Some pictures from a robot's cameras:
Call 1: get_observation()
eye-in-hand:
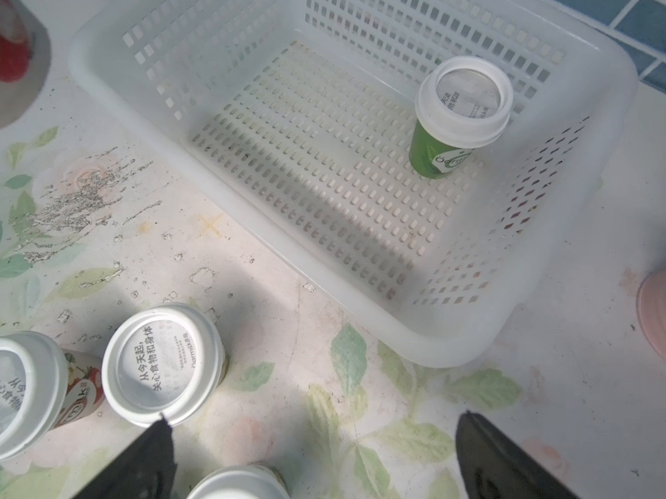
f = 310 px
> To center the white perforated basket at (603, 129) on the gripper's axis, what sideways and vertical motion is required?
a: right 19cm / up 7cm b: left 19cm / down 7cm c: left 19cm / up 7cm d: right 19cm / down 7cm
a
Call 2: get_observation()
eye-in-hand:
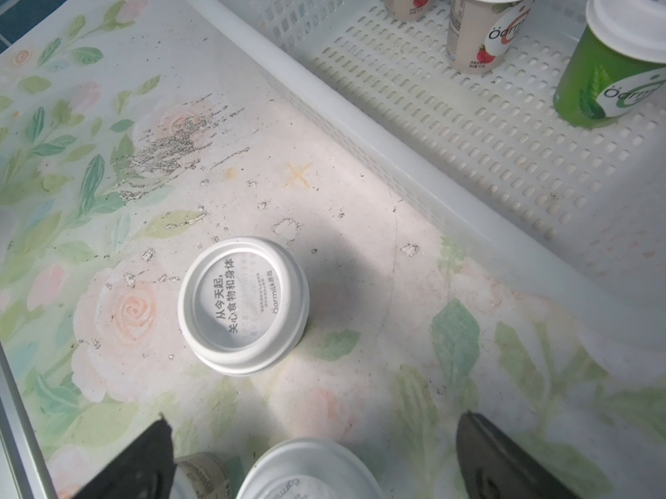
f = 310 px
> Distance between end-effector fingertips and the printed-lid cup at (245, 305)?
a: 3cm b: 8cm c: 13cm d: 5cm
b
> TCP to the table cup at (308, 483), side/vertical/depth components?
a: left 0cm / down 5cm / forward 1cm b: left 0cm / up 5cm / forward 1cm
a
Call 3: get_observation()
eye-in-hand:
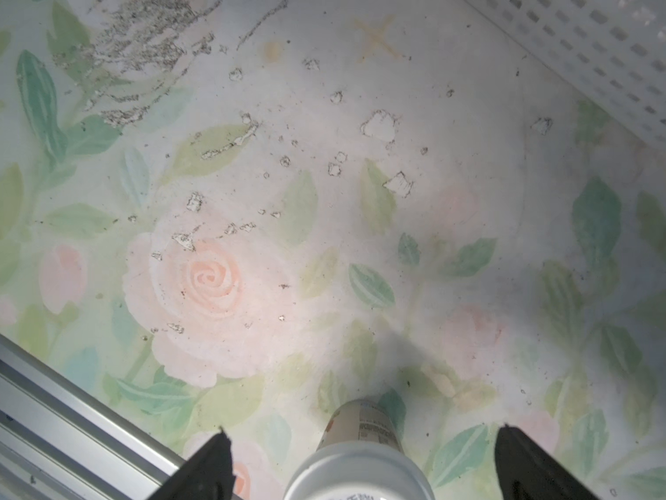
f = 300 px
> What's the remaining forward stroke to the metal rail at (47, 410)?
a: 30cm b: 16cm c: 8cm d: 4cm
c
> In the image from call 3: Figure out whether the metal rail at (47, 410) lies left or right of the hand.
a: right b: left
b
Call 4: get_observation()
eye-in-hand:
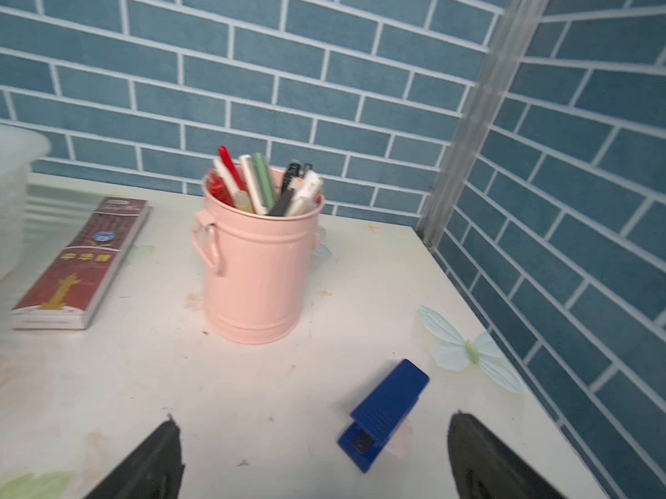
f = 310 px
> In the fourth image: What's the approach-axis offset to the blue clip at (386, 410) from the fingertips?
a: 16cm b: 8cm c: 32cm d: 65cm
b
